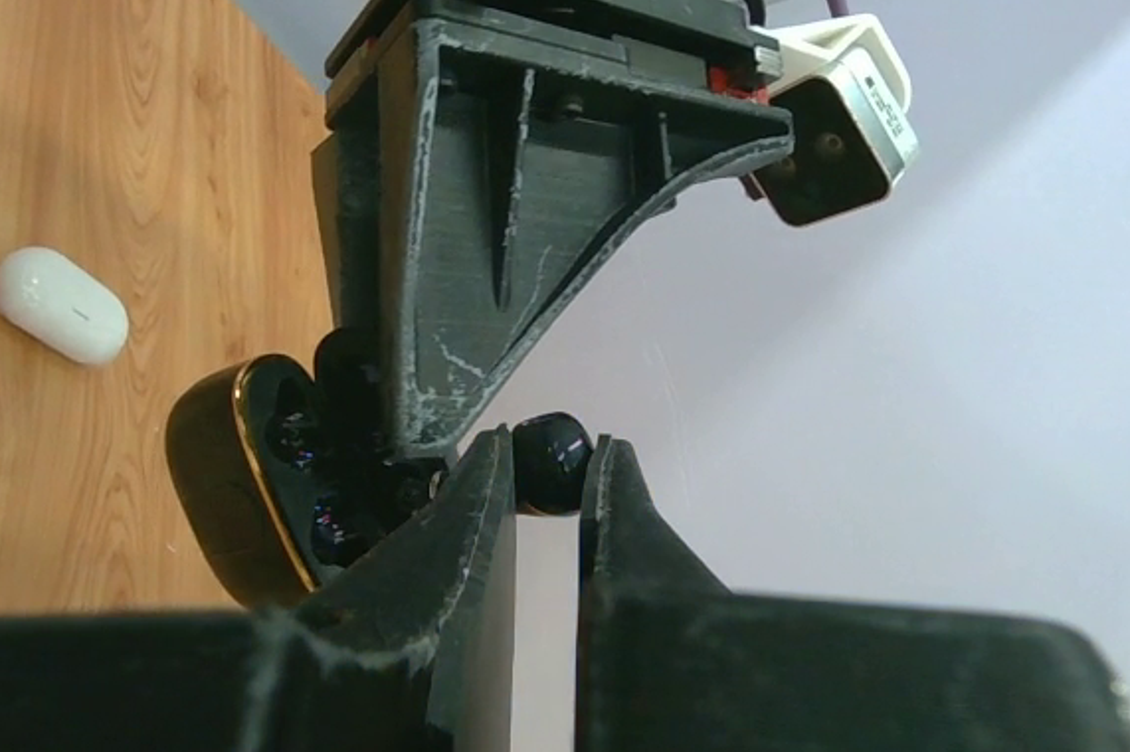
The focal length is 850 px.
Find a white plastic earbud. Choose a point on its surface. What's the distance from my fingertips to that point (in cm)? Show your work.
Where the fingertips would meet: pixel (541, 462), depth ≈ 14.9 cm
White plastic earbud: pixel (50, 295), depth ≈ 38.0 cm
Forward = object depth - fingertip depth = 38.0 - 14.9 = 23.1 cm
Right of the fingertips ≈ -23.1 cm
Down from the fingertips ≈ -4.7 cm
Distance = √(forward² + right² + down²) = √(23.1² + (-23.1)² + (-4.7)²) = 33.0 cm
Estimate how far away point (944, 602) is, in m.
0.608
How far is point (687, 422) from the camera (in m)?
0.705
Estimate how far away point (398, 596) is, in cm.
8.1
